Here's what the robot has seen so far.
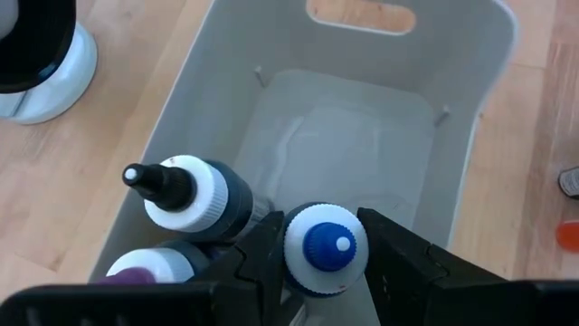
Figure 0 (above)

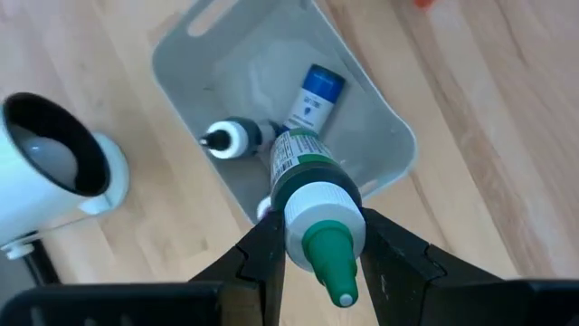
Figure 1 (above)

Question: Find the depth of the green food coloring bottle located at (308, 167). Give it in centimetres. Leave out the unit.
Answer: 10.7

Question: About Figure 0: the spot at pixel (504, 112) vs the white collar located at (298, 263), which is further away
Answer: spot at pixel (504, 112)

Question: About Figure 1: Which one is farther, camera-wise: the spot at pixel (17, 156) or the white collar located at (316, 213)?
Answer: spot at pixel (17, 156)

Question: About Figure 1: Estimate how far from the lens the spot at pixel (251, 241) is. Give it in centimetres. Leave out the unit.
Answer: 7.8

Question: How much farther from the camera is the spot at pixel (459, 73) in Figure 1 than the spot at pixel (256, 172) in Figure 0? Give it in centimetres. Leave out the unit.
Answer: 4.5

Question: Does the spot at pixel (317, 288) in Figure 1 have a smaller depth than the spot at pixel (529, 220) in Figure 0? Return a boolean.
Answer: false

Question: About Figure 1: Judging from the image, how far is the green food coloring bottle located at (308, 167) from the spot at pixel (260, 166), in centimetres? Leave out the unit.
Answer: 17.6

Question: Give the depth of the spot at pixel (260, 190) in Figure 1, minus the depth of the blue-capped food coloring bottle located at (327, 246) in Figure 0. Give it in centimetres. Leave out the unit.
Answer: 17.9

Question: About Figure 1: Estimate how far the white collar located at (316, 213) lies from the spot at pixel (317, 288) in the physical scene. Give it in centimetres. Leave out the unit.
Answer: 25.3

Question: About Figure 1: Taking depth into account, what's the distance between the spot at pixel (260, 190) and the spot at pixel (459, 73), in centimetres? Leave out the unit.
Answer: 19.9

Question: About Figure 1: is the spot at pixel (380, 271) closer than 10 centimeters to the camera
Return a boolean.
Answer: true

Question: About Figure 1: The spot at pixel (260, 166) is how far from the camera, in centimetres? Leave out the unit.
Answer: 27.9

